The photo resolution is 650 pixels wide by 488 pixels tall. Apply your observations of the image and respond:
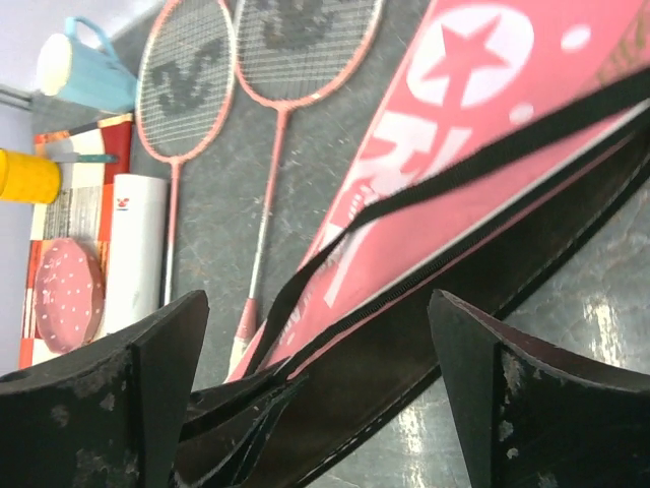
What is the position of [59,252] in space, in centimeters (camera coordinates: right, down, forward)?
(-45.9, 1.3, 68.4)

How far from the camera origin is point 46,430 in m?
0.063

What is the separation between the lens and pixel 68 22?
0.530 metres

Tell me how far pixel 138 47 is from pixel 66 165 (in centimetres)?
25.8

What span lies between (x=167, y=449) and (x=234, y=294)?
37.4cm

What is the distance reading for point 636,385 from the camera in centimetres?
6.4

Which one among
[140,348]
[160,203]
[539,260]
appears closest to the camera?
[140,348]

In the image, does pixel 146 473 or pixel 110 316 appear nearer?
pixel 146 473

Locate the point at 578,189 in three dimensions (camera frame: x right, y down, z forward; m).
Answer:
(0.189, -0.041, 0.290)

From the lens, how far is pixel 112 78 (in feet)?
1.823

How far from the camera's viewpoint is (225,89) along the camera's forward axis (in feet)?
1.637

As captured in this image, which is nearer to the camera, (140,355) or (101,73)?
(140,355)

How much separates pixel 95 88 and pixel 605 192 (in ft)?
1.992

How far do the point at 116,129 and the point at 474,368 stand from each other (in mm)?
662

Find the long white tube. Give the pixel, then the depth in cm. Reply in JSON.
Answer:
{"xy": [137, 244], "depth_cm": 51.1}

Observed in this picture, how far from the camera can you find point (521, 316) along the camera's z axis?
1.035 ft

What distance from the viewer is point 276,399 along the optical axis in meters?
0.247

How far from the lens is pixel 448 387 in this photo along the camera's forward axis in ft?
0.428
